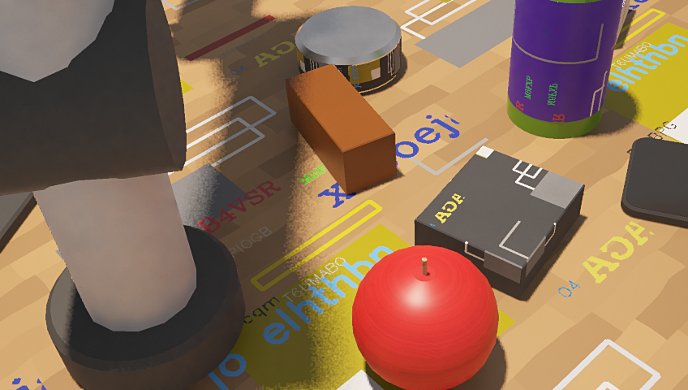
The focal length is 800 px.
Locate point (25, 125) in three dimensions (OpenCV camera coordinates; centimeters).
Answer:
(-12.9, -2.8, 32.2)

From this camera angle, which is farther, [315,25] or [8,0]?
[315,25]

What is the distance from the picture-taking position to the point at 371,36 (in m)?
0.624

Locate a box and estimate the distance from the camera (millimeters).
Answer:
(501, 218), 479 millimeters

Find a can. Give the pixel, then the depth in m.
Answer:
(352, 45), 0.617 m

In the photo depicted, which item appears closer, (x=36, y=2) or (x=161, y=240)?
(x=36, y=2)

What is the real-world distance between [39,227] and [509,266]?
0.316 metres

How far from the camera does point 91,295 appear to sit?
41.3 cm

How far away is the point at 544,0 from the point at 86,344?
343mm

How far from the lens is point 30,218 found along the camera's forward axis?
0.551 metres

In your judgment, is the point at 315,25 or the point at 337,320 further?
the point at 315,25

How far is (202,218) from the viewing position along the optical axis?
538mm

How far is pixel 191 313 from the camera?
434 millimetres

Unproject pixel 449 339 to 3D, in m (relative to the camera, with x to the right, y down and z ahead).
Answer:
(0.051, 0.069, 0.383)

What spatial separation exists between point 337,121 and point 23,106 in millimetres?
255

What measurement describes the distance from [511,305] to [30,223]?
1.071 feet

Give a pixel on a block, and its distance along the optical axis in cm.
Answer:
[341, 128], 53.5 cm

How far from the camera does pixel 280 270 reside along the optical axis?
49.9 centimetres

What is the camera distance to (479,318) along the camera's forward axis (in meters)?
0.391

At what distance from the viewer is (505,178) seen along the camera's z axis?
504mm
